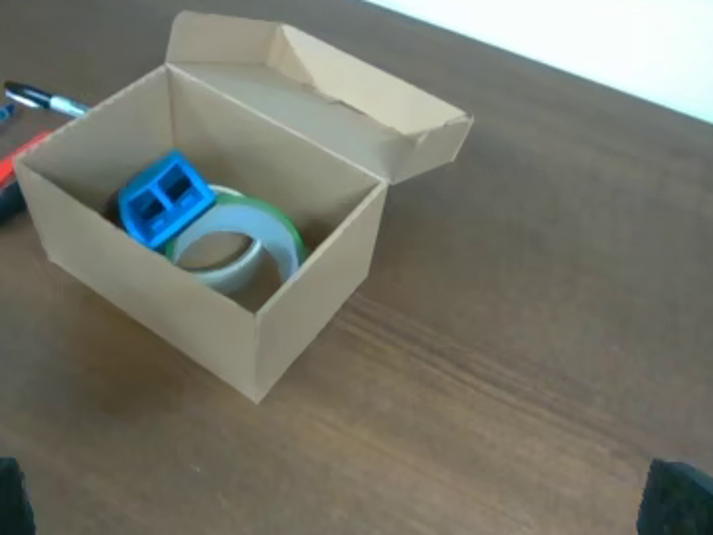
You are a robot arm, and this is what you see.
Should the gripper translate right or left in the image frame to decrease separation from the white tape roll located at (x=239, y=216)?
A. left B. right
A.
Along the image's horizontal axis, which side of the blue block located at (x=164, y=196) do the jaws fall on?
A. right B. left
A.
